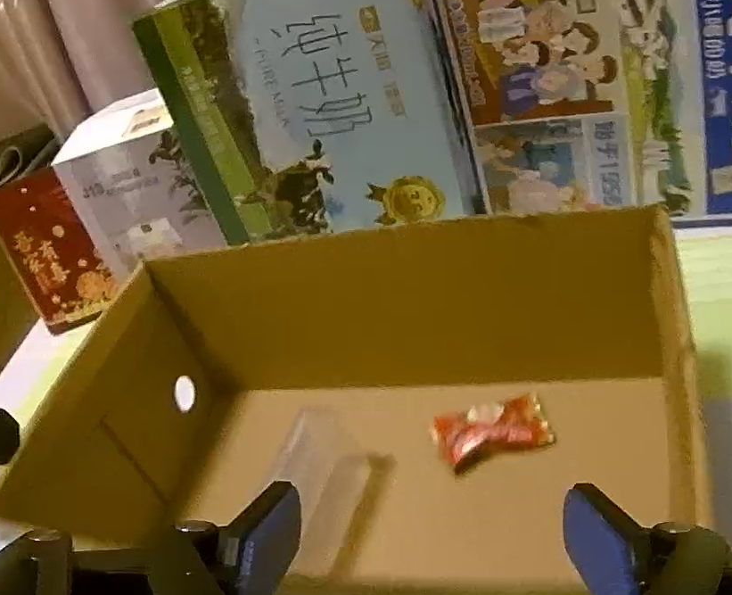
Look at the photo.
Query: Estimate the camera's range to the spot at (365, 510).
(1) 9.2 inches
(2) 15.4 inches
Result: (2) 15.4 inches
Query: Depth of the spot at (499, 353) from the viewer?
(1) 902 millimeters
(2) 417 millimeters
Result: (2) 417 millimeters
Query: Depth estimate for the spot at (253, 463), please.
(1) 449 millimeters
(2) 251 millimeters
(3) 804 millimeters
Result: (1) 449 millimeters
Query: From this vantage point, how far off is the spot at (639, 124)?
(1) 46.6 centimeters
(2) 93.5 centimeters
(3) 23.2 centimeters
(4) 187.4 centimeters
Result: (1) 46.6 centimeters
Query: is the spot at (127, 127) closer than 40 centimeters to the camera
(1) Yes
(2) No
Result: (2) No
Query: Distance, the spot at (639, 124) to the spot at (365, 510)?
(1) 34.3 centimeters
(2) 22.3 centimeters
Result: (1) 34.3 centimeters
